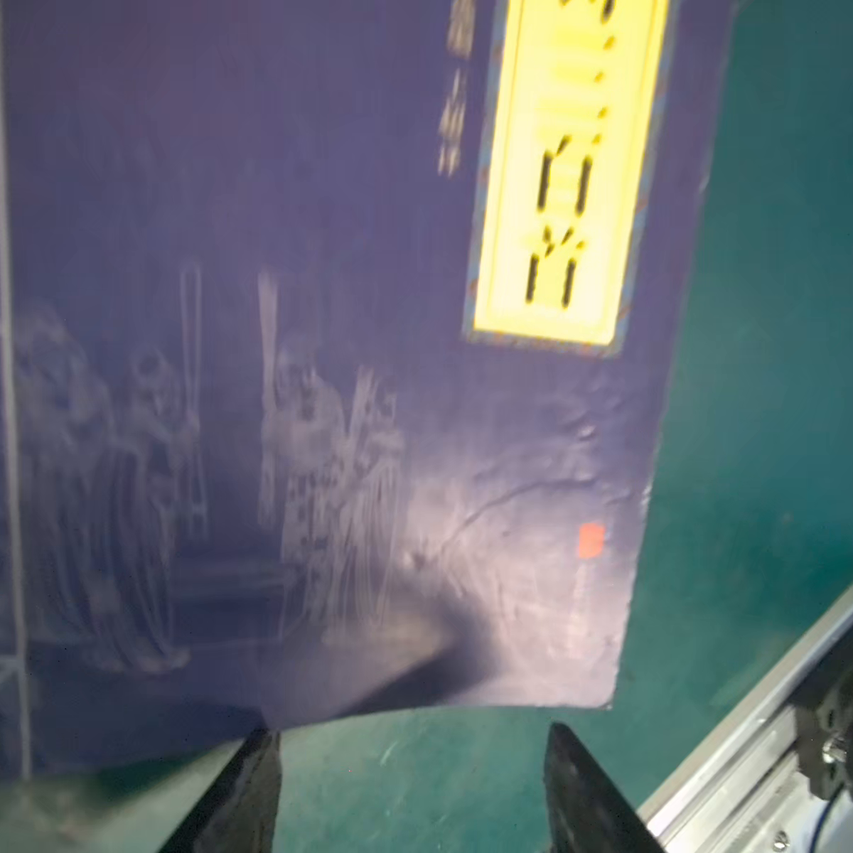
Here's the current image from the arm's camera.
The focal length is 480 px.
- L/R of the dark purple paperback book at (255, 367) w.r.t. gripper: left
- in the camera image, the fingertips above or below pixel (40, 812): above
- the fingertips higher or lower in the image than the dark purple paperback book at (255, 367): lower
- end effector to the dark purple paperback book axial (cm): 1.4
